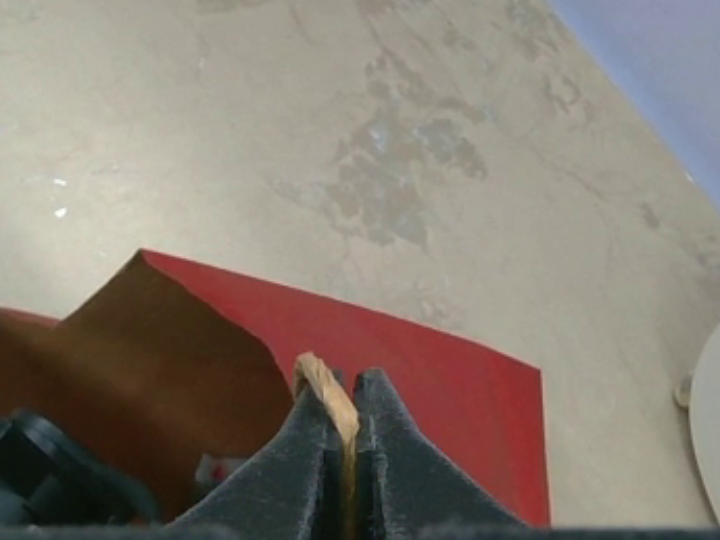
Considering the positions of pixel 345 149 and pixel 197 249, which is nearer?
pixel 197 249

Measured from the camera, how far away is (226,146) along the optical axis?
567 millimetres

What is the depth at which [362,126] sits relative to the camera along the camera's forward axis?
614 mm

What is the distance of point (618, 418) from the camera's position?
1.903ft

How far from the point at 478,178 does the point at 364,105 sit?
0.103 metres

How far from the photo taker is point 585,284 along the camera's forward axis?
621 millimetres

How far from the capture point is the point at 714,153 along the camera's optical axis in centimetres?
69.7

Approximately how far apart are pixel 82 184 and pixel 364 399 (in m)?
0.441

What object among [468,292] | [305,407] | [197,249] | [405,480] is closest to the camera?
[405,480]

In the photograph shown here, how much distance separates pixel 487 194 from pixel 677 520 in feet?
0.883

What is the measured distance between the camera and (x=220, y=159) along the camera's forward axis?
0.561 m

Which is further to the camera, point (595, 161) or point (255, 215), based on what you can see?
point (595, 161)

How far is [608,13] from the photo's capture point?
71.7 cm

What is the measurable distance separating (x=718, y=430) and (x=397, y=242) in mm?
251

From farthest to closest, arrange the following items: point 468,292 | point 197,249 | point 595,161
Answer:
1. point 595,161
2. point 468,292
3. point 197,249

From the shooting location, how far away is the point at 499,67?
2.251 feet

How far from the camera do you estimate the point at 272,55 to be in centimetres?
61.3

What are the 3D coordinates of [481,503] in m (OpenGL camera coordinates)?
(0.013, -0.024, -0.085)

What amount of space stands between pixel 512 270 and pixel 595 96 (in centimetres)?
20.4

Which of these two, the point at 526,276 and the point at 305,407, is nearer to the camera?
the point at 305,407

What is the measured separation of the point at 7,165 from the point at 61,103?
5.9 cm

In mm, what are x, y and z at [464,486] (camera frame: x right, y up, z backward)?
(11, -24, -89)

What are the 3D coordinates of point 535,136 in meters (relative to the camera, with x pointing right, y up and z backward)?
(0.142, 0.108, -0.667)
